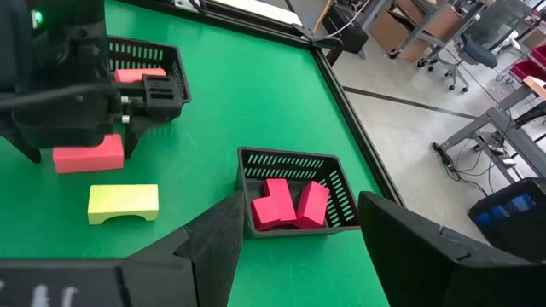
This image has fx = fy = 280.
Q: If a marble started at the yellow block near column 128, row 199 and rolled straight toward the left edge of the photo, would it cross the photo's centre line? Format: JSON
A: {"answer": "no"}
Q: In photo terms, if a rope tied to the yellow block near column 128, row 199 is pulled leftwards, does the yellow block near column 128, row 199 move away from the centre or toward the centre? Format: JSON
A: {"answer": "away from the centre"}
